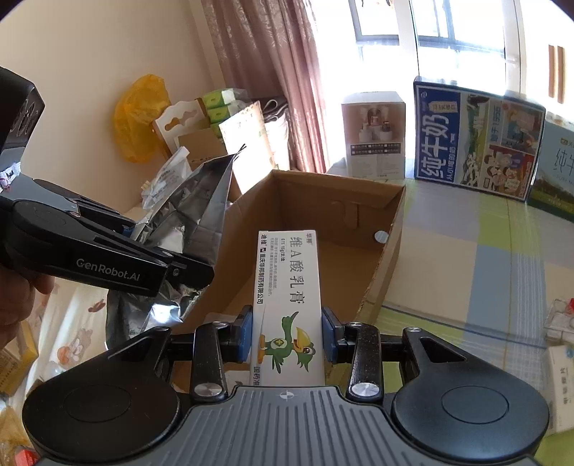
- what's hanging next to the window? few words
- a pinkish curtain
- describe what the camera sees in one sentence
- A black gripper holds a white package with Chinese text and a green cartoon in front of an open brown box on a table, with a hand at the left edge and a window behind.
- Where along the depth axis is the green bird @ (280, 345), counting from the camera in mm?
- About 120 millimeters
- Estimate how far from the lens the spot at (256, 174) is. [mm]
- About 1269 millimeters
- Tell me the distance between the green bird @ (280, 345) and the spot at (287, 23). [mm]
- About 1584 millimeters
- Of the spot at (239, 271) and the spot at (287, 23), which is a longer way from the camera?
- The spot at (287, 23)
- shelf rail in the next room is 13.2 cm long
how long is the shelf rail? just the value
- 13.2 cm
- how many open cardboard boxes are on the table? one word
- One
